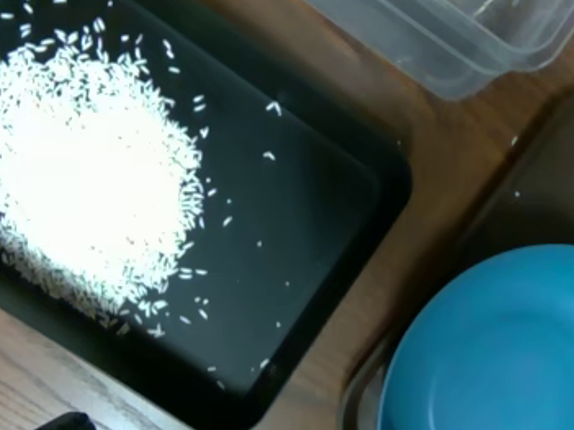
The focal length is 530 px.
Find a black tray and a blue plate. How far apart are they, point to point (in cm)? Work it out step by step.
Black tray: at (311, 203), depth ≈ 32.5 cm
Blue plate: at (550, 340), depth ≈ 34.0 cm
Offset across the image ≈ 17.5 cm
Depth offset = 34.0 − 32.5 = 1.5 cm
Distance = √(offset across the image² + depth offset²) = √(17.5² + 1.5²) = 17.6 cm
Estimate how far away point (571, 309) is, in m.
0.336
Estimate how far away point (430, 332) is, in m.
0.314
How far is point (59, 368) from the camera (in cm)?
30.4
